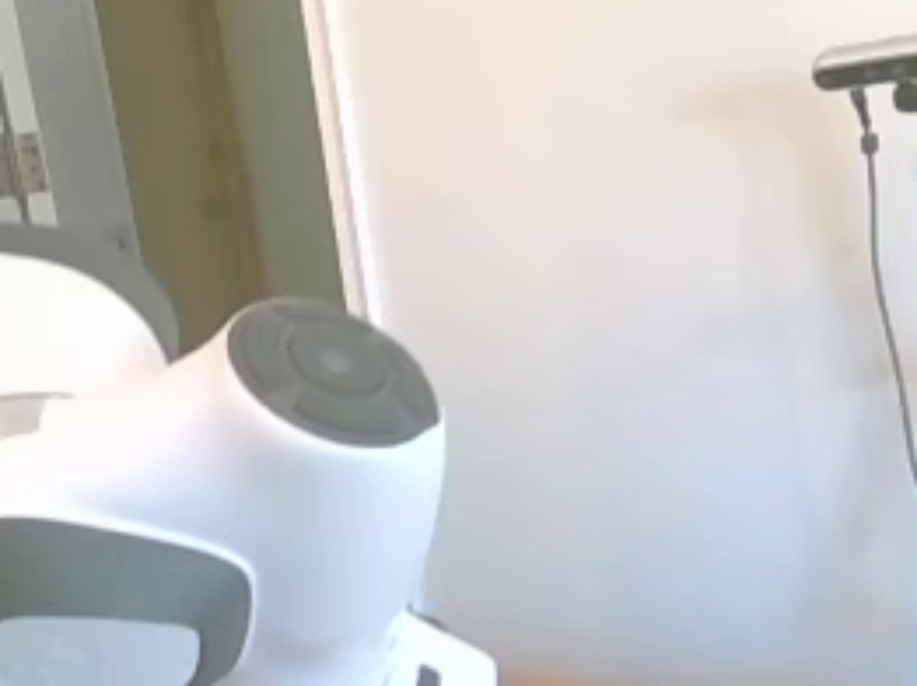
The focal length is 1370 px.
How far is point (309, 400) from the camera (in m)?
0.400
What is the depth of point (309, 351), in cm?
41.4
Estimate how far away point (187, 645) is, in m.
0.418
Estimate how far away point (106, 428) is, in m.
0.405
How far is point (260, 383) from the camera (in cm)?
40.0
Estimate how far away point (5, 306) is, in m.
0.452
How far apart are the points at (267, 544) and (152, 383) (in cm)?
6.0
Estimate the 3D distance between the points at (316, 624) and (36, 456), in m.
0.104
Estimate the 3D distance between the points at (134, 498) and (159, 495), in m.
0.007
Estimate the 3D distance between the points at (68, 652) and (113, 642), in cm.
1.4
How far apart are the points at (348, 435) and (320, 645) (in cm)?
8.8
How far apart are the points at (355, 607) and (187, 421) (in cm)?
8.5
